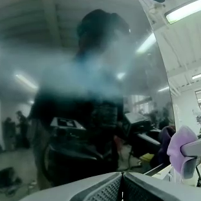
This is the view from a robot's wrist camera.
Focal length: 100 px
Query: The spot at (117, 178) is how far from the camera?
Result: approximately 0.078 metres
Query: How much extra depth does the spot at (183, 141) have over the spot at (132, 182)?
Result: approximately 0.082 metres
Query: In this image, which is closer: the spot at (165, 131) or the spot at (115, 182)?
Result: the spot at (115, 182)
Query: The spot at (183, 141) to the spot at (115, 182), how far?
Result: approximately 0.182 metres
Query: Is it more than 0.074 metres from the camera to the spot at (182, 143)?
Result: yes
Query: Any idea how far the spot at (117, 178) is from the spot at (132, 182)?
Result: approximately 0.016 metres
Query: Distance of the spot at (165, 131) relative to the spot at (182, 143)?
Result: approximately 0.052 metres
